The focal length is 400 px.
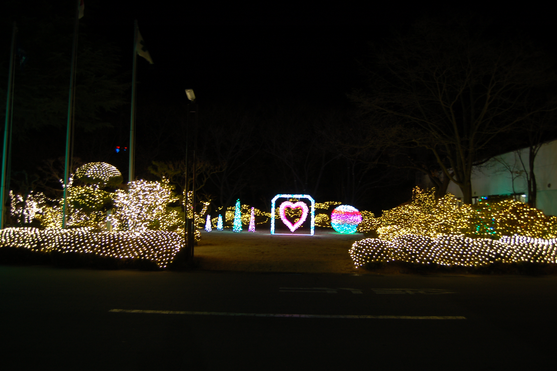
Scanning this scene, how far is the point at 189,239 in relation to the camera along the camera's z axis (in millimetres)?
11719

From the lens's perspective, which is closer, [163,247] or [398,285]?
[398,285]

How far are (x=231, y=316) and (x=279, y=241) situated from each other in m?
12.7

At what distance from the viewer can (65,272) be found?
9992mm

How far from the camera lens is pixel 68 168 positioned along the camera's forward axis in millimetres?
15375

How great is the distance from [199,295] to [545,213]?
1878cm

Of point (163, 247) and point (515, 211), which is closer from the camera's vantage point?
point (163, 247)

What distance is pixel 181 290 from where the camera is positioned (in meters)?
7.94

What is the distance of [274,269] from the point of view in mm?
11094

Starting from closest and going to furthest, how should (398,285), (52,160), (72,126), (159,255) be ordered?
1. (398,285)
2. (159,255)
3. (72,126)
4. (52,160)

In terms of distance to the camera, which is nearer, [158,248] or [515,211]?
[158,248]

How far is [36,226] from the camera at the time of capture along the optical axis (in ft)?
63.1

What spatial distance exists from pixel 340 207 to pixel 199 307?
759 inches

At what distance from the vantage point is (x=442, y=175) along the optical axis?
2975cm

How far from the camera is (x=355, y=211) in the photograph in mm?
25000

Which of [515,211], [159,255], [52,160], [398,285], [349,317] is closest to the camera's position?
[349,317]

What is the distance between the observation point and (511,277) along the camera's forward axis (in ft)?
33.3

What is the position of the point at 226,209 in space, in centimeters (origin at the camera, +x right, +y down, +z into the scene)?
(-403, 189, 3123)

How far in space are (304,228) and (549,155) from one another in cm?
1537

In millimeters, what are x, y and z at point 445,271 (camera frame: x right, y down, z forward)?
(4460, 2298, 10781)

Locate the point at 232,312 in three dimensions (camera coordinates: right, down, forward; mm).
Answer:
(-721, 1982, 6305)

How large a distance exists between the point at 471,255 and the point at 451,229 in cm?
338

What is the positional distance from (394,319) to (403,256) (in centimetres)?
531
